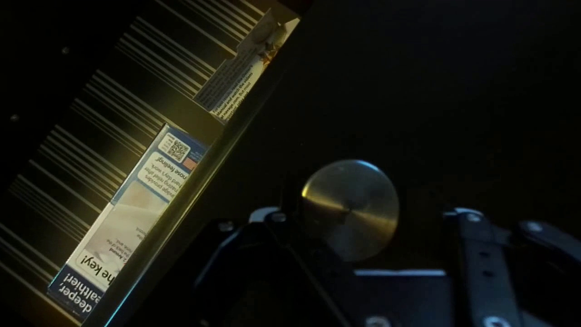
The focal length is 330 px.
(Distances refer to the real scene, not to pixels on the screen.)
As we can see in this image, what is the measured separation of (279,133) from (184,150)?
11.5 cm

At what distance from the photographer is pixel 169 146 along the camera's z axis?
302 millimetres

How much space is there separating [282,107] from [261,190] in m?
0.059

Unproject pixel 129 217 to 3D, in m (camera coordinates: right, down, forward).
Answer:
(-0.146, 0.047, 0.297)

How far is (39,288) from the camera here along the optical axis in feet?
1.397

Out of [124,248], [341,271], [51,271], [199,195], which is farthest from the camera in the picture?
[51,271]

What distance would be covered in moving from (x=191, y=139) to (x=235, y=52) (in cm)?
19.0

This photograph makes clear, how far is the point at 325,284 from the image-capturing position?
0.271 ft

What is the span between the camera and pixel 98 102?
44.3 centimetres

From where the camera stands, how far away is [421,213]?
0.503 ft

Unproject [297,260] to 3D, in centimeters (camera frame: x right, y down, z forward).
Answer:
(0.1, 2.7, 9.2)

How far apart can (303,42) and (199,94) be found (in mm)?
225

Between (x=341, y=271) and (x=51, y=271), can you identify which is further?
(x=51, y=271)

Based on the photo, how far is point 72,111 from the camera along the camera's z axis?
442 millimetres

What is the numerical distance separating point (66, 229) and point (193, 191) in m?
0.303

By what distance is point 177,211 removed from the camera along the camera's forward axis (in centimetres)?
23.6

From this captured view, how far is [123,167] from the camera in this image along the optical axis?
1.434 feet

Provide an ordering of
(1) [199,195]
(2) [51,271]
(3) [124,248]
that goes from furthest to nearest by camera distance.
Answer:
(2) [51,271] → (3) [124,248] → (1) [199,195]

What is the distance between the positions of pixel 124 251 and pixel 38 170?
0.244m

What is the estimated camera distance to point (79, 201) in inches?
17.09

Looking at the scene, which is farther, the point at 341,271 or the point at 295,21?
the point at 295,21

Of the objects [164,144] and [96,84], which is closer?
[164,144]

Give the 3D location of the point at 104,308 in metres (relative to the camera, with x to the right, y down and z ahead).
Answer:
(-0.133, 0.101, 0.234)
